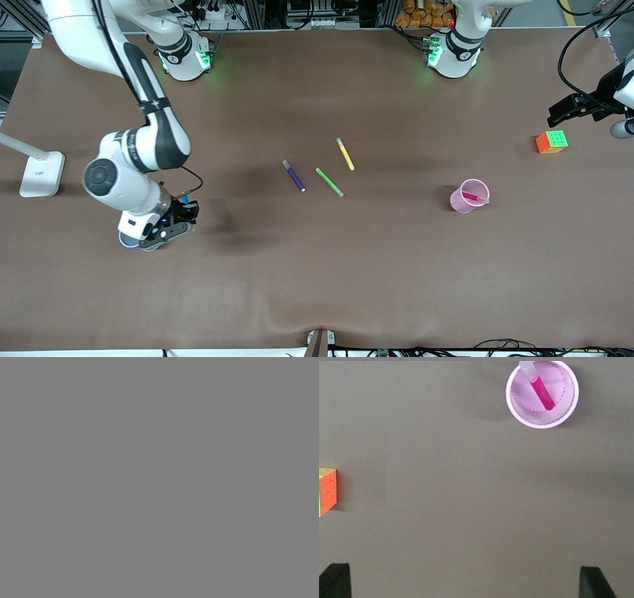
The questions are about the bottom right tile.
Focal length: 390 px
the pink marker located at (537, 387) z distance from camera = 49.1 centimeters
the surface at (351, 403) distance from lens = 59.4 centimeters
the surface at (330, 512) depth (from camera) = 65.6 centimeters
